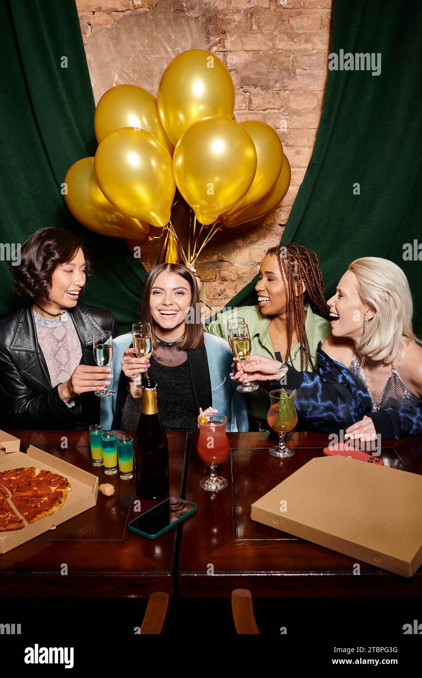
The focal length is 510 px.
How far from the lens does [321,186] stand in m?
2.83

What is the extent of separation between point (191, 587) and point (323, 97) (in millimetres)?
2658

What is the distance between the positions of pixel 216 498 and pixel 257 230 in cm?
201

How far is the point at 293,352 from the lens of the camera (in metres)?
2.55

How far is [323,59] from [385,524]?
8.45ft

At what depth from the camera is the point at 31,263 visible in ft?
7.50

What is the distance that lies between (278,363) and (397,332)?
512 millimetres

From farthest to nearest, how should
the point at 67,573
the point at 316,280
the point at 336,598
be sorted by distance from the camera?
the point at 316,280 → the point at 336,598 → the point at 67,573

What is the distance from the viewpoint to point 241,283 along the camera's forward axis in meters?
3.11

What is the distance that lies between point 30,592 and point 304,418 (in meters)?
1.12

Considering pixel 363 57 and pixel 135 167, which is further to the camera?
pixel 363 57

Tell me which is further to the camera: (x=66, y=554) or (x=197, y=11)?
(x=197, y=11)

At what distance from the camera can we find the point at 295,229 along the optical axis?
286 centimetres

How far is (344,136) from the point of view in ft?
9.07

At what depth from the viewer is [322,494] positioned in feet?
4.32

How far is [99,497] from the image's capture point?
54.2 inches

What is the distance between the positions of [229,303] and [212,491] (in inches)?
68.0

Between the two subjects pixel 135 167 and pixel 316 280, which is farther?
pixel 316 280

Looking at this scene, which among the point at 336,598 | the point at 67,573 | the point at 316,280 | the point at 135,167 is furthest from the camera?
the point at 316,280

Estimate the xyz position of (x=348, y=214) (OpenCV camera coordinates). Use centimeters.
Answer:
(77, -69, 286)

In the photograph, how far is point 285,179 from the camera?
106 inches

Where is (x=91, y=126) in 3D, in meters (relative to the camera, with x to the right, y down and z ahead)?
(-0.66, -1.19, 2.85)

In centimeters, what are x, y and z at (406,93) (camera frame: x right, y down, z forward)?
(103, -129, 268)
